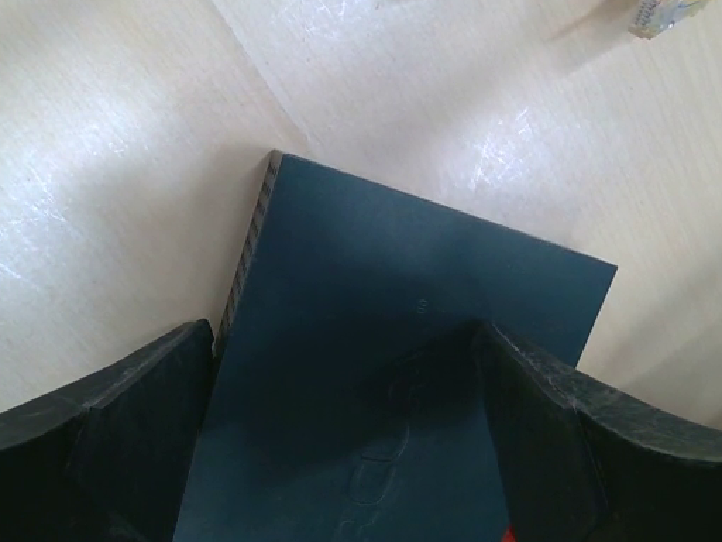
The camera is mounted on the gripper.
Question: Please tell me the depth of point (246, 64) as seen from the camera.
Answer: 5.4 in

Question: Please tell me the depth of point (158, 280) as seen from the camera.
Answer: 5.8 in

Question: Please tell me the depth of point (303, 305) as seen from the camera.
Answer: 5.4 in

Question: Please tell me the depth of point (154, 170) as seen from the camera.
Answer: 5.5 in

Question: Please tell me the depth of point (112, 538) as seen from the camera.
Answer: 3.6 in

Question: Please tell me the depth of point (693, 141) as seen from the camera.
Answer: 7.0 in

